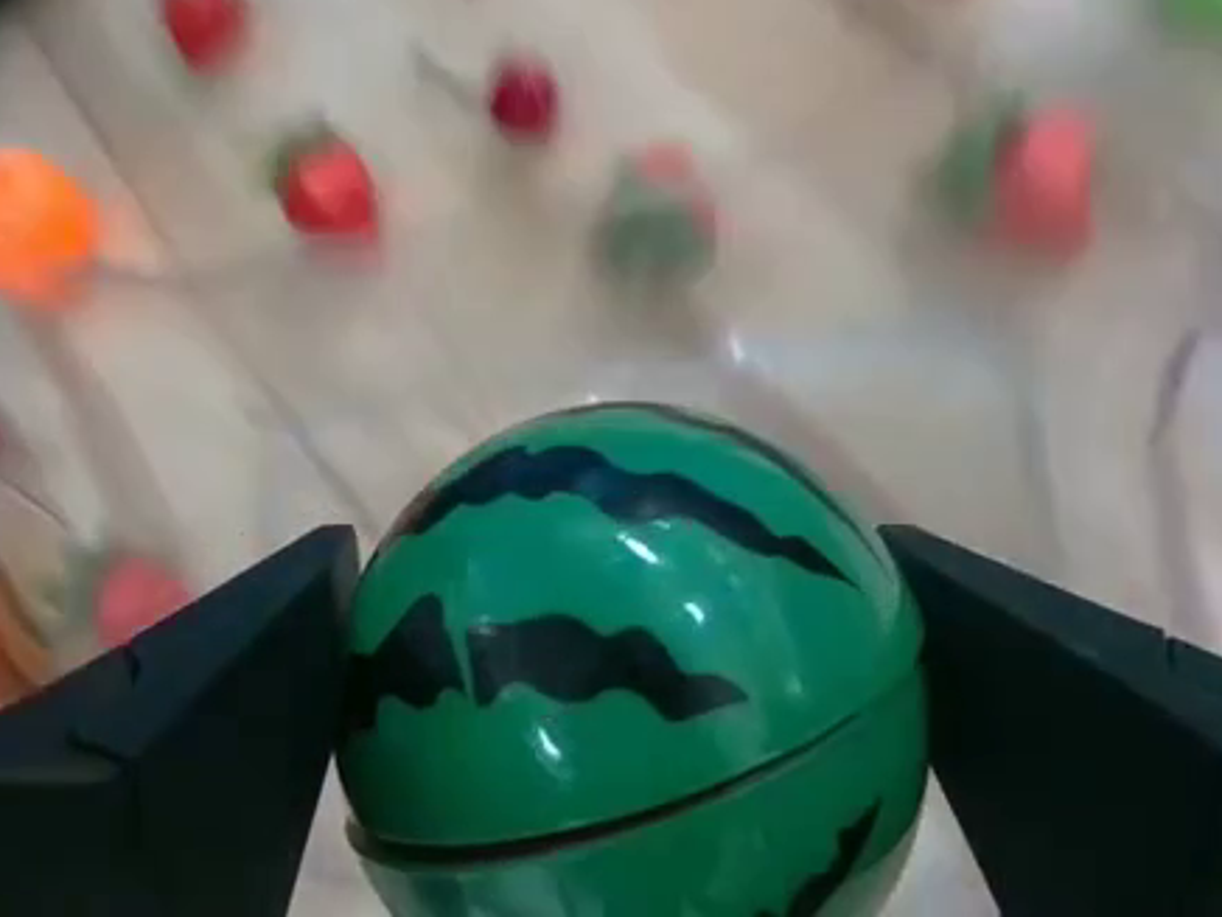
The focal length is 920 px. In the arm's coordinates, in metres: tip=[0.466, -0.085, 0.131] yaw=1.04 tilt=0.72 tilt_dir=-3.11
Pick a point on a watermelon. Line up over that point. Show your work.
Watermelon: pixel (626, 666)
Where the gripper would land: (643, 567)
Gap right in the image ≈ 0.009 m
Gap up in the image ≈ -0.010 m
Image right, in the arm's axes = (cos(yaw), sin(yaw)) = (cos(1.04), sin(1.04)) = (0.506, 0.862)
Image up, in the arm's axes = (-sin(yaw), cos(yaw)) = (-0.862, 0.506)
Move = gap right * image right + gap up * image up = 0.009 * (0.506, 0.862) + (-0.010) * (-0.862, 0.506) = (0.013, 0.003) m
Goal = tip + move = (0.466, -0.085) + (0.013, 0.003) = (0.479, -0.082) m
Distance to move = sqrt(0.013^2 + 0.003^2) = 0.013 m
Lined up already (within 0.02 m)? 0.013 < 0.02, so yes
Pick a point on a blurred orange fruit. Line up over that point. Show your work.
Blurred orange fruit: pixel (23, 217)
Where the gripper would land: (643, 567)
Gap right in the image ≈ -0.275 m
Gap up in the image ≈ 0.140 m
Image right, in the arm's axes = (cos(yaw), sin(yaw)) = (cos(1.04), sin(1.04)) = (0.506, 0.862)
Image up, in the arm's axes = (-sin(yaw), cos(yaw)) = (-0.862, 0.506)
Move = gap right * image right + gap up * image up = -0.275 * (0.506, 0.862) + 0.140 * (-0.862, 0.506) = (-0.260, -0.166) m
Goal = tip + move = (0.466, -0.085) + (-0.260, -0.166) = (0.206, -0.251) m
Distance to move = sqrt((-0.260)^2 + (-0.166)^2) = 0.308 m
Lined up already (within 0.02 m)? 0.308 >= 0.02, so no
